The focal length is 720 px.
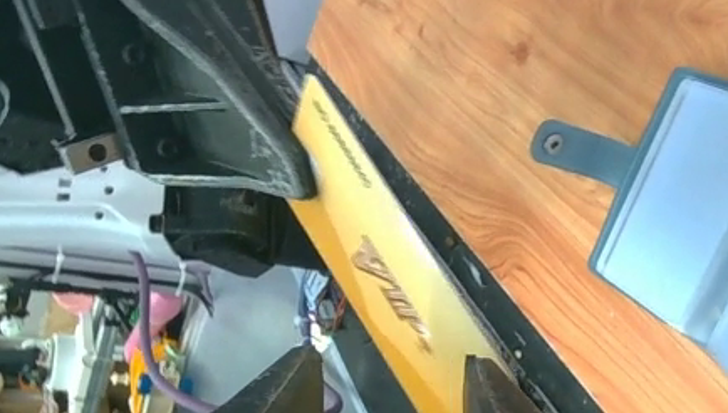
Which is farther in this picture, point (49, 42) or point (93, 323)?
point (93, 323)

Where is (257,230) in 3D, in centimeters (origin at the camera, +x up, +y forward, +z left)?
(-1.8, 50.5, 7.2)

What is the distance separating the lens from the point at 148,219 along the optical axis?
0.501 metres

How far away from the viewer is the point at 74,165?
241mm

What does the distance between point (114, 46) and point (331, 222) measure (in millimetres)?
93

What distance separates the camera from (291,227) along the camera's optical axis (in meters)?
0.546

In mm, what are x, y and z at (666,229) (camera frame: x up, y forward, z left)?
(-10, 302, -131)

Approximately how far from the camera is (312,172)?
7.41 inches

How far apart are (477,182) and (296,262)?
6.83 inches

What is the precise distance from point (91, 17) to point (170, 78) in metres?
0.027

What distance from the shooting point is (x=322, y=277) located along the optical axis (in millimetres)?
624

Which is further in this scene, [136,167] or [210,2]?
[136,167]

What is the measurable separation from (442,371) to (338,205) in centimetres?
4.9

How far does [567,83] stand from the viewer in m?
0.396

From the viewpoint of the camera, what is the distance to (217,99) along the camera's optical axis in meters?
0.209

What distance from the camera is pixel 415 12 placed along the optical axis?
0.566 metres

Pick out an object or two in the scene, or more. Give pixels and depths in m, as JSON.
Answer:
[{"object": "yellow credit card", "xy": [376, 266], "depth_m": 0.178}]

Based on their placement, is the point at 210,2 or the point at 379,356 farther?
the point at 379,356
